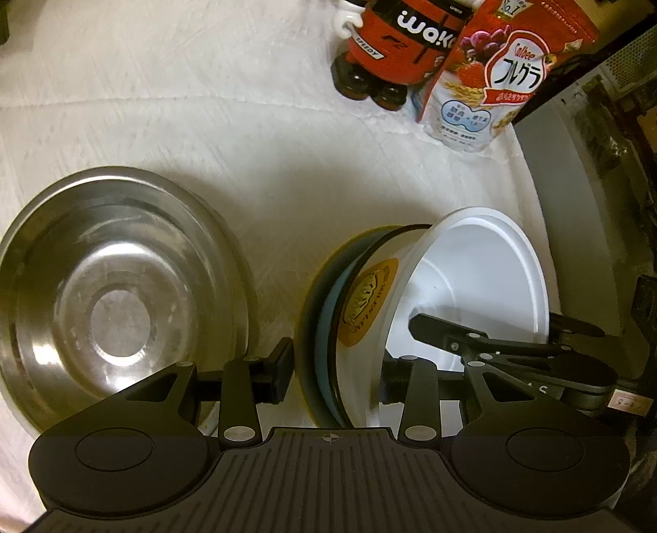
Pixel (258, 458) is how far from the camera? 5.3 cm from the camera.
Between pixel (460, 197) and pixel (258, 458), how far is it? 33.3 cm or so.
Relative to the camera, is pixel (334, 6) nearer than pixel (194, 331)? (yes/no) no
pixel (355, 155) or pixel (160, 259) nearer to camera Pixel (160, 259) is closer to the camera.
Compute the depth of pixel (460, 197) in camera coordinates. About 31.6 cm from the camera.
